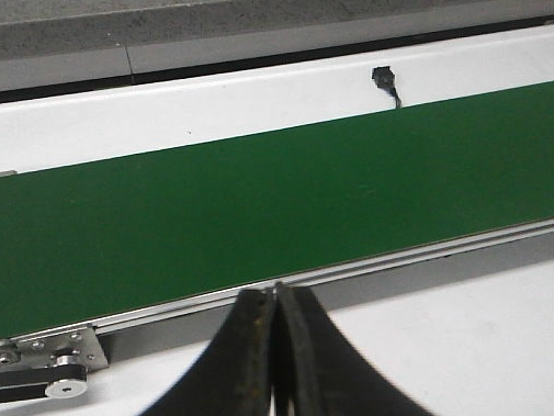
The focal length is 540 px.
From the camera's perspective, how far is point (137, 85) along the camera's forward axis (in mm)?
625

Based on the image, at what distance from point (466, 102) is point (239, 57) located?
270 mm

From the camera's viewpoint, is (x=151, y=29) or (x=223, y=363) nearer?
(x=223, y=363)

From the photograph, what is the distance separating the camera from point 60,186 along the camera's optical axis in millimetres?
438

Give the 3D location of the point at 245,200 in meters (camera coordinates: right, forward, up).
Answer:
(-0.026, 0.431, 0.006)

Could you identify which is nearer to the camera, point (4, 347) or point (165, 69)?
point (4, 347)

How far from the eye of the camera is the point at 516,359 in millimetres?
423

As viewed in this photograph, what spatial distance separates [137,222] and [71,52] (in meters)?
0.263

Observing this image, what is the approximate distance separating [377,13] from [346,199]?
29.5cm

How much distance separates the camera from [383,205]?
429mm

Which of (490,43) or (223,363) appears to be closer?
(223,363)

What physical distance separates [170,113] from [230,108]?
0.220 feet

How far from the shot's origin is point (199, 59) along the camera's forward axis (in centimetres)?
62.5

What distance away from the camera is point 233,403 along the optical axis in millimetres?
73

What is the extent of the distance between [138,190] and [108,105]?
0.677 feet

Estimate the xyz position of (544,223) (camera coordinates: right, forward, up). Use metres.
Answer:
(0.207, 0.422, -0.012)

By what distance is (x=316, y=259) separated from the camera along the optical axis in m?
0.397

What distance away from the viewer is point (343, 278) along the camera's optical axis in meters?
0.409

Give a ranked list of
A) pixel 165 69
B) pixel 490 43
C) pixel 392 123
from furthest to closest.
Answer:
1. pixel 490 43
2. pixel 165 69
3. pixel 392 123

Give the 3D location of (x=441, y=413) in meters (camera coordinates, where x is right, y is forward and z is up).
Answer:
(0.120, 0.398, -0.149)

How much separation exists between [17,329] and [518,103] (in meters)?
0.460

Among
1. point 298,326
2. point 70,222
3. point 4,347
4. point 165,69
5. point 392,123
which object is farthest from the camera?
point 165,69

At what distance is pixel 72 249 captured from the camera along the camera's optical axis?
0.400m
